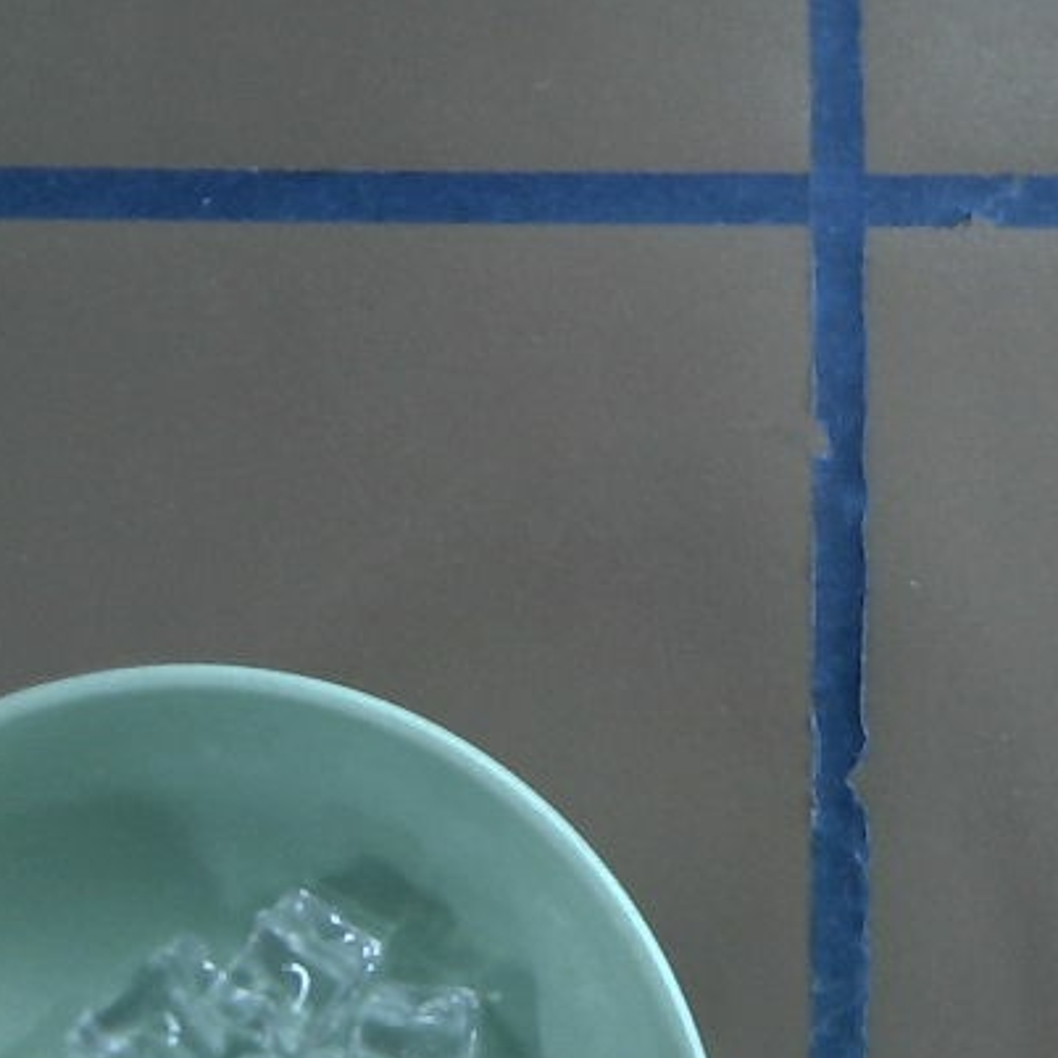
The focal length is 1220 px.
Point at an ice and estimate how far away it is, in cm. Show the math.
Pixel: (303, 967)
Opposite edges: (262, 1043), (336, 910)
Span in the image = sqrt((336 - 262)^2 + (1043 - 910)^2) = 152 px
Actual span: about 2.4 cm
Depth = focal length * actual span / span in the image = 1220 * 2.4 / 152 = 19.3 cm
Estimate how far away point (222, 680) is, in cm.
16.6
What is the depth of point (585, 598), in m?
0.21
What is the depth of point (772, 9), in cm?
22.4
